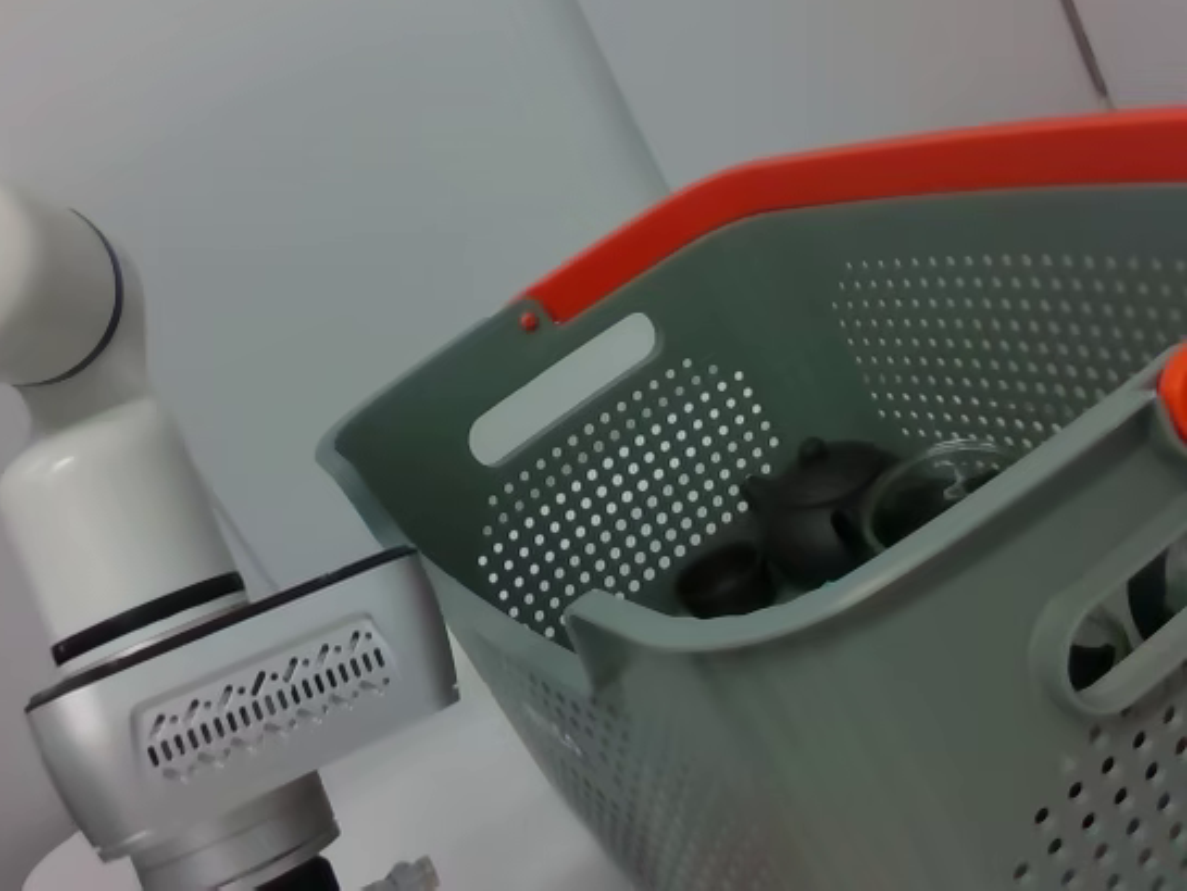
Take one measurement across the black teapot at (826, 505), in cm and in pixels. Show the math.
True size ≈ 7.1 cm
Edges: (765, 546), (897, 460)
Size in the image = sqrt((897 - 765)^2 + (546 - 460)^2) = 158 px
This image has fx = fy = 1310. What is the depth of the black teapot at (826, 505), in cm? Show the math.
Depth = focal length * true size / size in the image = 1310 * 7.1 / 158 = 58.9 cm
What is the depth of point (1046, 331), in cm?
49.8
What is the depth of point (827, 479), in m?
0.591
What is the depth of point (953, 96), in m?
0.589
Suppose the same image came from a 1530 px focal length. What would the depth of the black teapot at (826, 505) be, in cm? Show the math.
Depth = focal length * true size / size in the image = 1530 * 7.1 / 158 = 68.8 cm
